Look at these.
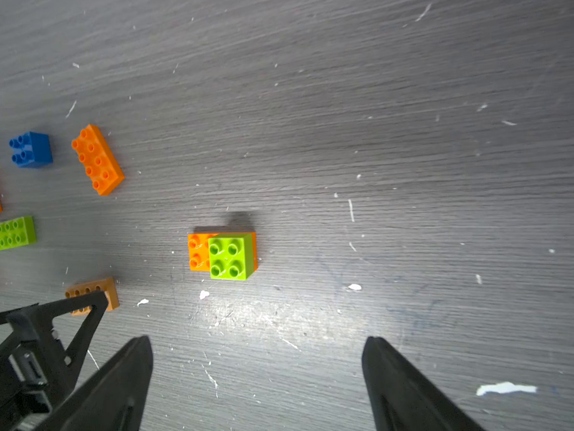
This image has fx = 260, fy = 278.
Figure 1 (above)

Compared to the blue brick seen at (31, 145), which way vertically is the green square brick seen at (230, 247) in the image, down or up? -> down
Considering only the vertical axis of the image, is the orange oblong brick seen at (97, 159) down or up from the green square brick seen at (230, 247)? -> up
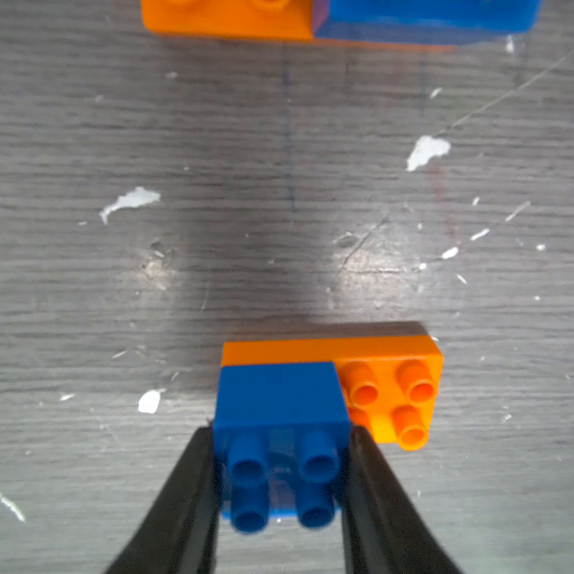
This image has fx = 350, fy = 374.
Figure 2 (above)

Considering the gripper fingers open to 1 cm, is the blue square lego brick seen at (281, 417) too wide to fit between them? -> Yes.
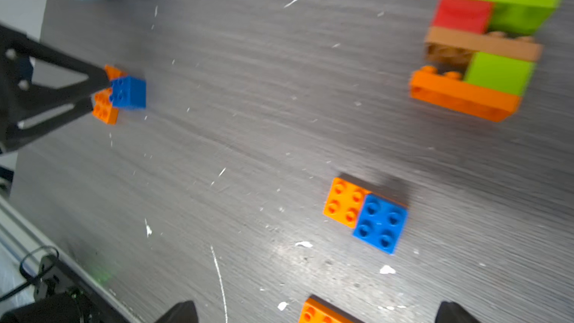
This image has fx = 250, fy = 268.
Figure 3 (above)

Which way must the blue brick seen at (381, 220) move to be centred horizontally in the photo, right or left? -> left
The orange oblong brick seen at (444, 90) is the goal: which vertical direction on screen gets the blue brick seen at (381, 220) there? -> up
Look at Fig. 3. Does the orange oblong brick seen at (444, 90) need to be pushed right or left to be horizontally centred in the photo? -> left
